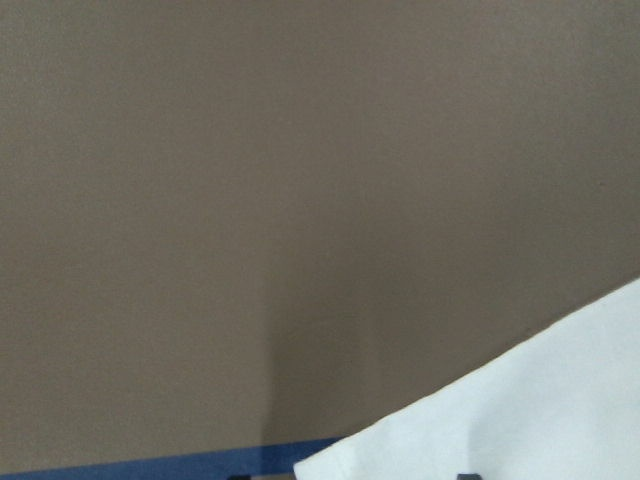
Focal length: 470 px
what depth is the point at (x=564, y=437) at
Answer:
0.159 meters
How far does the camera sit from the point at (x=401, y=409)?
Answer:
0.160 meters
i need the depth for the point at (x=524, y=125)
Answer:
0.165 meters
Find the distance between the point at (x=385, y=418) and the camera.
Answer:
0.158 meters
The point at (x=373, y=428): less than 0.079 meters from camera?
Answer:
no
Is the camera more than 0.07 meters away from the point at (x=51, y=382)?
Answer:
yes
If I'm looking through this camera, how far away is the point at (x=463, y=100)?
Answer:
0.165 meters
how far is the point at (x=401, y=409) from the point at (x=463, y=100) in real life
Answer:
0.110 meters
